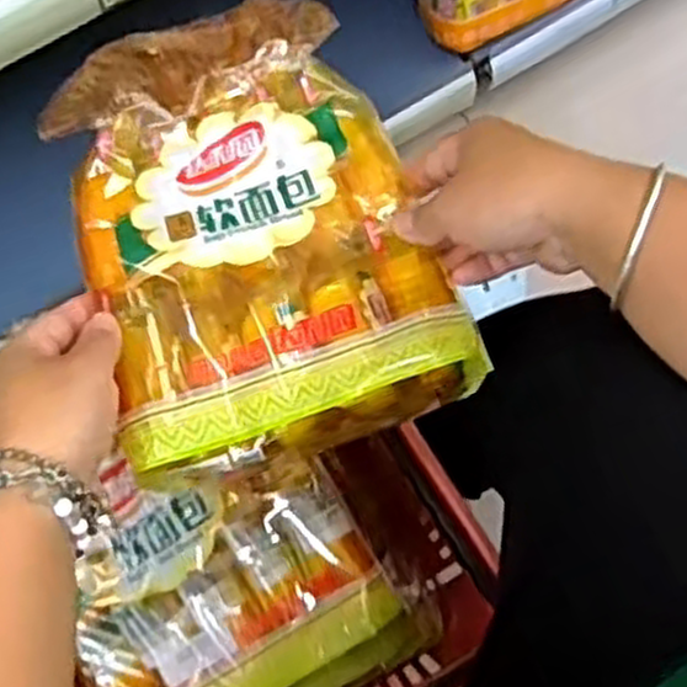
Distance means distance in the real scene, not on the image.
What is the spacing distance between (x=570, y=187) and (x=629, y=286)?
4.7 cm

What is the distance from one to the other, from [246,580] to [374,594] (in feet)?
0.251

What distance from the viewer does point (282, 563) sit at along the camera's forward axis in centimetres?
57.4

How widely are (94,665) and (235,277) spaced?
257 millimetres

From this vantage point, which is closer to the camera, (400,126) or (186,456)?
(186,456)

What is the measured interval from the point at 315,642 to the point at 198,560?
0.275 ft

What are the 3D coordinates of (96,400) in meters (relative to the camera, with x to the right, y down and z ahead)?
(-0.110, 0.026, 0.430)

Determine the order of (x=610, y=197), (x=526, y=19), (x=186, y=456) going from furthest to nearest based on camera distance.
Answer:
(x=526, y=19)
(x=186, y=456)
(x=610, y=197)

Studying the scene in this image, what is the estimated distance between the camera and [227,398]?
0.472 metres

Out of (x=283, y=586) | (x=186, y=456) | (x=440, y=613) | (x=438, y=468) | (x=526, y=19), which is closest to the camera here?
(x=186, y=456)

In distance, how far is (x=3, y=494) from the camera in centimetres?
39.0

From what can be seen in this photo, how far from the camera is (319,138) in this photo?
0.516 metres

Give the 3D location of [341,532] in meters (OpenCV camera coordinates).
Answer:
(-0.001, 0.113, 0.574)

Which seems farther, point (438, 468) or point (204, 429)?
point (438, 468)

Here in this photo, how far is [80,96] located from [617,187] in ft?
0.971

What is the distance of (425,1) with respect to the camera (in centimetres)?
87.2

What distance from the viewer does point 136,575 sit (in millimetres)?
570

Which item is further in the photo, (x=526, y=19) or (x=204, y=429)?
(x=526, y=19)

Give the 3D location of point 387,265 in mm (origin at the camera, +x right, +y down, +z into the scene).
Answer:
(23, -41, 508)

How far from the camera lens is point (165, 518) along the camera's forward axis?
1.849 feet

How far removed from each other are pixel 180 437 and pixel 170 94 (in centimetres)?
19.9

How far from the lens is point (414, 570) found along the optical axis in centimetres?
76.3

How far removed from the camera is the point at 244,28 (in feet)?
1.692
